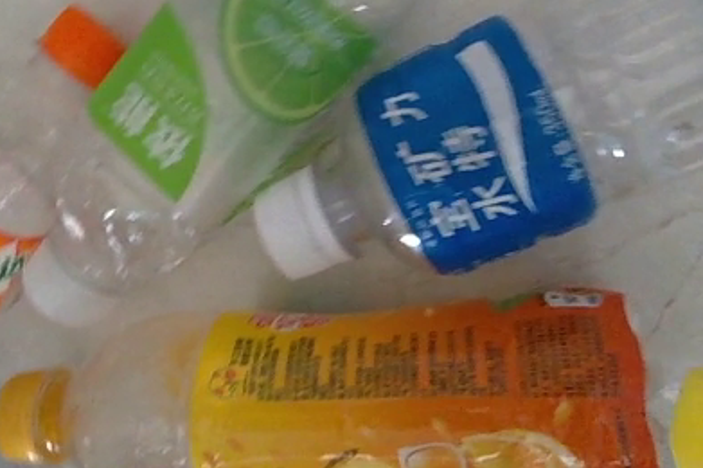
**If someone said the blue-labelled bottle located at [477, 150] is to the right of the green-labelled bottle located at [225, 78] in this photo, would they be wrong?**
no

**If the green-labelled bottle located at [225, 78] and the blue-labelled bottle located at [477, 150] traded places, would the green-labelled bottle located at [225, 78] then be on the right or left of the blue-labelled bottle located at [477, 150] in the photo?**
right

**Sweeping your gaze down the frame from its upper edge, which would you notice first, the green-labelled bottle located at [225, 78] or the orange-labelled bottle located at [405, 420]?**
the green-labelled bottle

